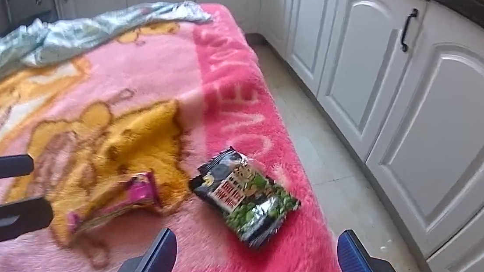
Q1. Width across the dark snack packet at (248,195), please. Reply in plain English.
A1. The real width of the dark snack packet at (248,195) is roughly 0.047 metres.

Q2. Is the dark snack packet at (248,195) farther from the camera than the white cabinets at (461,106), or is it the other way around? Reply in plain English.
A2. In terms of distance to the camera, between the dark snack packet at (248,195) and the white cabinets at (461,106) the larger belongs to the white cabinets.

